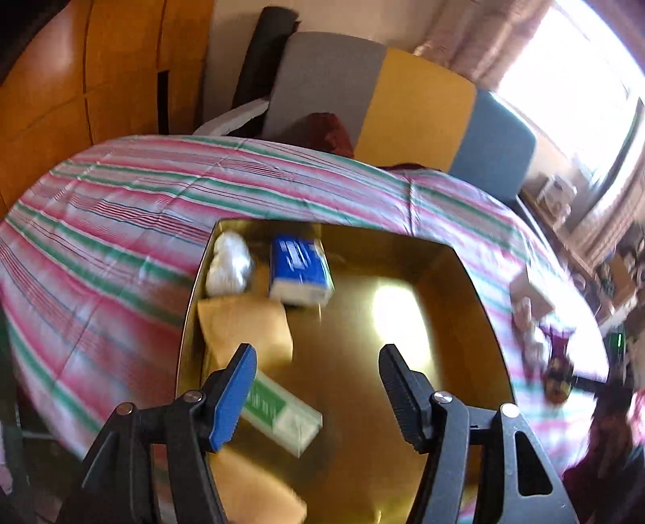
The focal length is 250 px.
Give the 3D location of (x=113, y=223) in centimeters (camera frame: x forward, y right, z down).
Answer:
(26.1, -29.3, -8.3)

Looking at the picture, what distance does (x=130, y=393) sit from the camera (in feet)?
0.503

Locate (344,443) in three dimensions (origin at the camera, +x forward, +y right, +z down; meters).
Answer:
(0.174, 0.023, 0.136)

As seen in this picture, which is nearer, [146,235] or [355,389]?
[355,389]

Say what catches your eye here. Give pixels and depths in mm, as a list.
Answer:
- yellow cloth [248, 329]: 183 mm
- blue tissue pack [300, 270]: 217 mm
- green-and-white packet [282, 411]: 153 mm
- gold box [464, 306]: 247 mm

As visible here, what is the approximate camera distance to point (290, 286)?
0.209 m

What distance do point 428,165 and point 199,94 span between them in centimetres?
119.2

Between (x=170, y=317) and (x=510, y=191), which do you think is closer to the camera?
(x=170, y=317)

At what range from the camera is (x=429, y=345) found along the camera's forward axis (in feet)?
0.813

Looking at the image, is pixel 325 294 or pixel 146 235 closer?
pixel 325 294

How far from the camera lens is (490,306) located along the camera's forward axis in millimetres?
313

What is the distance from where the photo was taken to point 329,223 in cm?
25.7

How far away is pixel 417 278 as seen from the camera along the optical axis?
30.6 cm

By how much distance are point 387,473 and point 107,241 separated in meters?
0.414

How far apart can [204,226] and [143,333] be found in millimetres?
156

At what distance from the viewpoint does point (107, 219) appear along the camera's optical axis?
0.860 ft

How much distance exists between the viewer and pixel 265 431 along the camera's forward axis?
14.1 cm

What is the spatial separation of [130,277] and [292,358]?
20.2 centimetres
